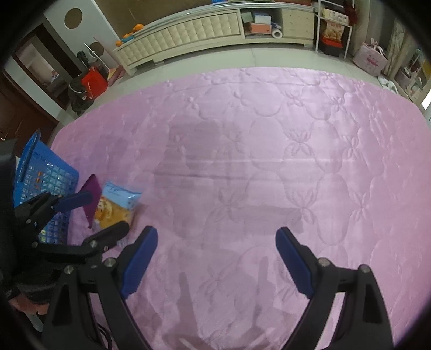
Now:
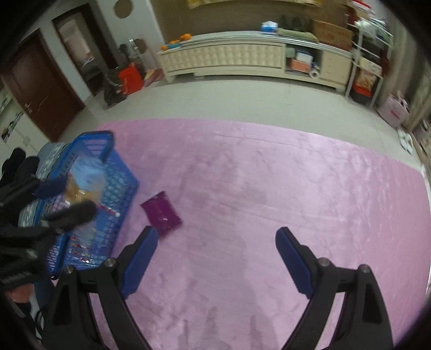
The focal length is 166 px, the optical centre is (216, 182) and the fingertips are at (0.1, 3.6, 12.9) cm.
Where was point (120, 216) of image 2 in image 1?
[64, 213]
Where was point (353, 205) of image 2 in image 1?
[336, 138]
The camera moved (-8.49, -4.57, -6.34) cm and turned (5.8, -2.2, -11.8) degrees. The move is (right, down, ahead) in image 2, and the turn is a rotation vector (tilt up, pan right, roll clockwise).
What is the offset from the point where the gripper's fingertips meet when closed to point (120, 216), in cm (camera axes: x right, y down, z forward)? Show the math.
Match in image 1: (64, 213)
Lens distortion: too large to triangulate
Depth by eye ≈ 27.1 cm
Right of the camera ≈ -18.3 cm
Down from the camera ≈ 6.4 cm
Offset = (right, down, depth) - fingertips = (-18.3, 6.4, 27.1) - (0.1, 3.6, 12.9) = (-18.4, 2.8, 14.2) cm
Is that point where the fingertips would close? no
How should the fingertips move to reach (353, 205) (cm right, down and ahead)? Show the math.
Match in image 1: (336, 138)
Lens distortion: too large to triangulate
Depth by eye ≈ 21.1 cm
Right of the camera ≈ 23.6 cm
Down from the camera ≈ 4.0 cm
Offset = (right, down, depth) - fingertips = (23.6, 4.0, 21.1) - (0.1, 3.6, 12.9) = (23.5, 0.4, 8.2) cm
Is that point where the fingertips would close? no
